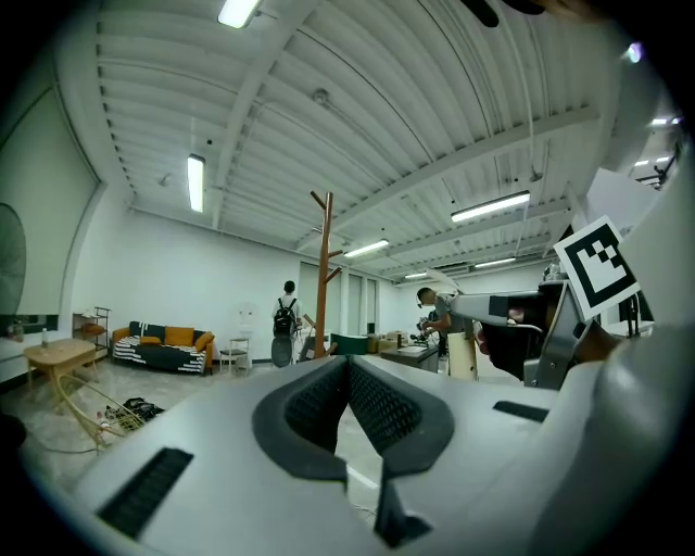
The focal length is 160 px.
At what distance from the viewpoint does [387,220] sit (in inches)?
143.48

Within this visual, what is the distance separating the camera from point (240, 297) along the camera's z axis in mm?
3787

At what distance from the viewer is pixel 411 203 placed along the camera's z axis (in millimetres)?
2975

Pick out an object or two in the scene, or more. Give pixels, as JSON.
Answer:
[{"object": "coat rack", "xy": [321, 270]}]

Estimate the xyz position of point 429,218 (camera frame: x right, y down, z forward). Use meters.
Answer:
(1.837, -1.333, 3.447)

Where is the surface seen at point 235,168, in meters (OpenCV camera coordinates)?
(-1.819, -1.725, 2.036)

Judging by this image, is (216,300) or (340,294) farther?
(340,294)

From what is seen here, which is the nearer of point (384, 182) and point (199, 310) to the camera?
point (384, 182)

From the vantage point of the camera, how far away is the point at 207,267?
333.6 centimetres

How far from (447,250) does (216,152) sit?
20.830 ft

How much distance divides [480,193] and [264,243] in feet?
16.988

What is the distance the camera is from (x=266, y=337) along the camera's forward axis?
4050 mm

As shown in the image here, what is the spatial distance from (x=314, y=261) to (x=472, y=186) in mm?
4894

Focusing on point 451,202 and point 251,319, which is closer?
point 451,202

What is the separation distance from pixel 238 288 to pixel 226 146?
3306 mm

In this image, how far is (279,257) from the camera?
469.5cm

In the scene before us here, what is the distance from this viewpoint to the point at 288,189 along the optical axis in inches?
104.50

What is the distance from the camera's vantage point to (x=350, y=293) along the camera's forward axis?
21.462 feet
